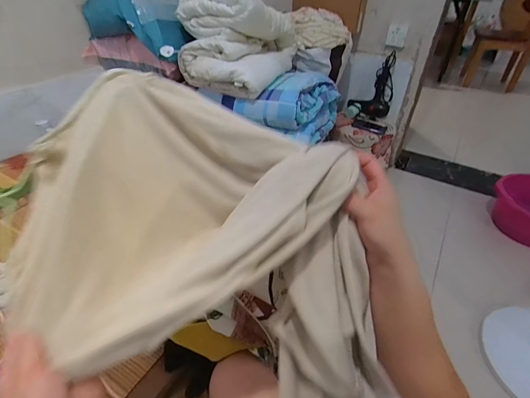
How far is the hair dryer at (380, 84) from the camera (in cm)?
168.4
